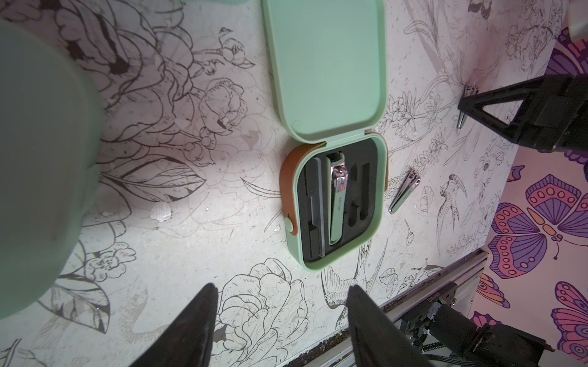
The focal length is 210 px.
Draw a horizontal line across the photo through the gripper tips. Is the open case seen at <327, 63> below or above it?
above
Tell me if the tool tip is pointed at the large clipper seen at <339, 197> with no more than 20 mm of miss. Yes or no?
no
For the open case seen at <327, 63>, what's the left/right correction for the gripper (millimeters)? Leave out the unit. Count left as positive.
-33
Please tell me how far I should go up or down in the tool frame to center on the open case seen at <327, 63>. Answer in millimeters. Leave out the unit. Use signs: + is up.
92
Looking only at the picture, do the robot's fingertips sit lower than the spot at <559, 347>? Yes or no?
no
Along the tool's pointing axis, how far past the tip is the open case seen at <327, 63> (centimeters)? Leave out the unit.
11.5
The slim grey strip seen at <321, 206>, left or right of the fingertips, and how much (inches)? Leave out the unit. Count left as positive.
-1.2
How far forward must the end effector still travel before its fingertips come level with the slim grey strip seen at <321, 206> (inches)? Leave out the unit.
3.3
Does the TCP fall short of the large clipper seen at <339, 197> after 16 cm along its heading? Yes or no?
no
